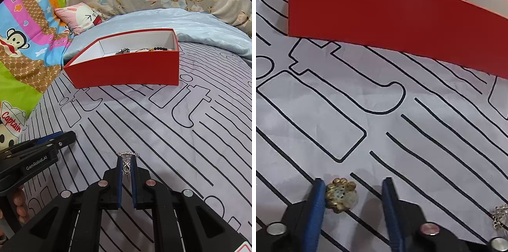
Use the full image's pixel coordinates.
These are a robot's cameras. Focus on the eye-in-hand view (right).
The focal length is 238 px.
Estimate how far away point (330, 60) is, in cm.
17.7
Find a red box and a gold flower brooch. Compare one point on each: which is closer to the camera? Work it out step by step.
Red box: pixel (402, 26), depth ≈ 17.1 cm
Gold flower brooch: pixel (341, 197), depth ≈ 12.3 cm
Depths: 12.3 < 17.1
Closer: gold flower brooch
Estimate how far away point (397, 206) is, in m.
0.10
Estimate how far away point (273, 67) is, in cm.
16.4
